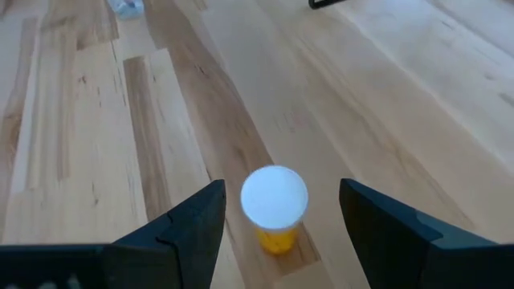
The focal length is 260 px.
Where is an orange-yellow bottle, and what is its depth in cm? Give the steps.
Position in the image: (274, 191)
Edge pixels: (251, 221), (307, 192)
Size in the image = sqrt((307 - 251)^2 + (221 - 192)^2) = 63 px
Physical size ≈ 2.4 cm
Depth = focal length * physical size / size in the image = 260 * 2.4 / 63 = 9.9 cm
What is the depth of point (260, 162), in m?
0.176
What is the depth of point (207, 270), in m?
0.081
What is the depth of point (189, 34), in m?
0.266
